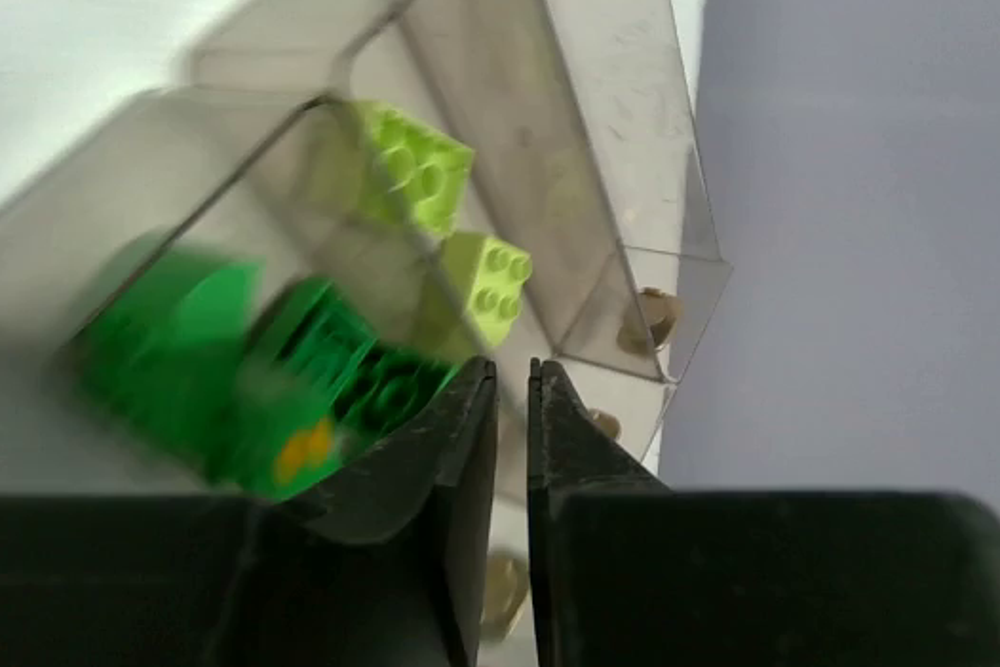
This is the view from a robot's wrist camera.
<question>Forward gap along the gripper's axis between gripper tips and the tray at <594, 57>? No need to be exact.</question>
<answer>19 centimetres forward.</answer>
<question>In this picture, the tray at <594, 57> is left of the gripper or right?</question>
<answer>I'd say right.</answer>
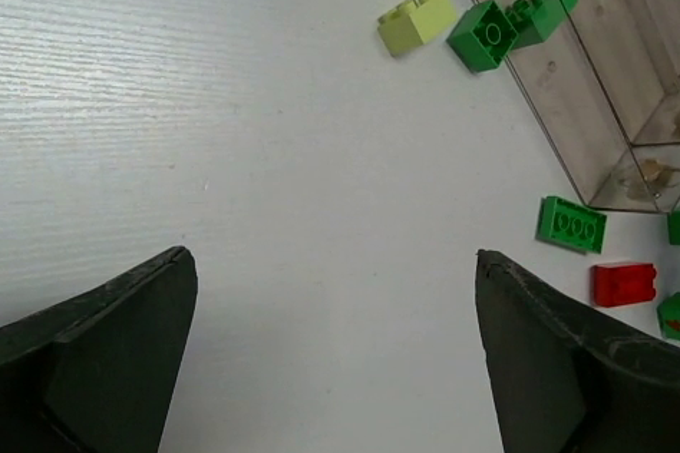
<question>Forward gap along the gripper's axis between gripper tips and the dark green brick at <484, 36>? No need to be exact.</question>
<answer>22 centimetres forward.</answer>
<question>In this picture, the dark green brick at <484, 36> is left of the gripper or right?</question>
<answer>I'd say right.</answer>
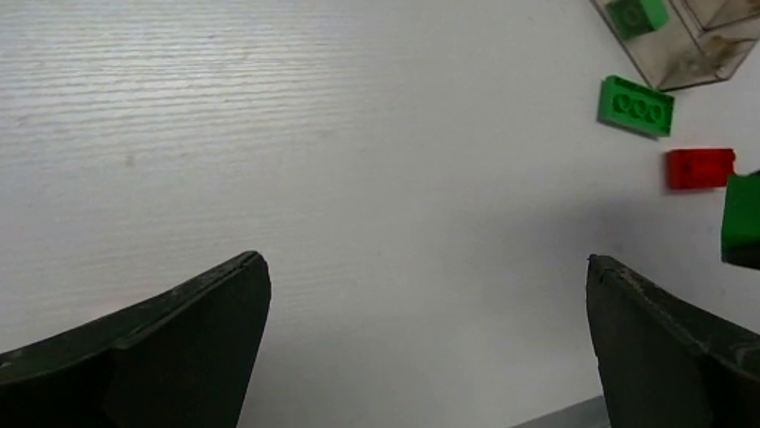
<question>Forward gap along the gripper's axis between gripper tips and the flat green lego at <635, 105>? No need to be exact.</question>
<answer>24 centimetres forward.</answer>
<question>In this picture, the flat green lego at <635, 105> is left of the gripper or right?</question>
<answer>I'd say right.</answer>
